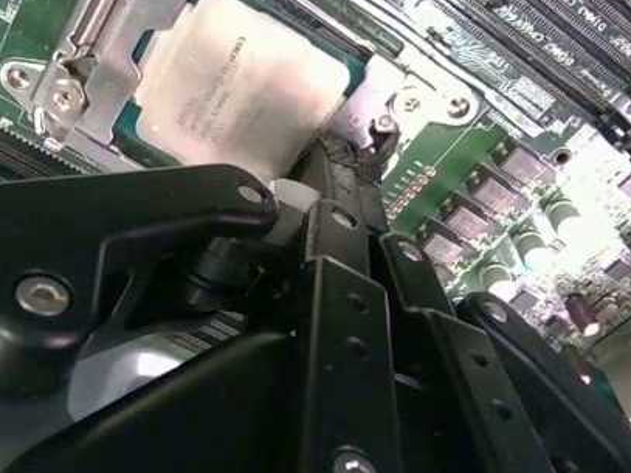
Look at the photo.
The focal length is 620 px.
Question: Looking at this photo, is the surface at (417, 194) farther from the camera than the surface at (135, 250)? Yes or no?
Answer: Yes.

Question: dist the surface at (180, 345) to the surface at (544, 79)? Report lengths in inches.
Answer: Around 5.1 inches.

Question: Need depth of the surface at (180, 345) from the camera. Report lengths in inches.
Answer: Approximately 7.6 inches.

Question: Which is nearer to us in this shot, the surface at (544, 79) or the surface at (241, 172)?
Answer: The surface at (241, 172).

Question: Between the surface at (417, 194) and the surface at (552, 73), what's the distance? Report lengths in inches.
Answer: Somewhere around 1.8 inches.

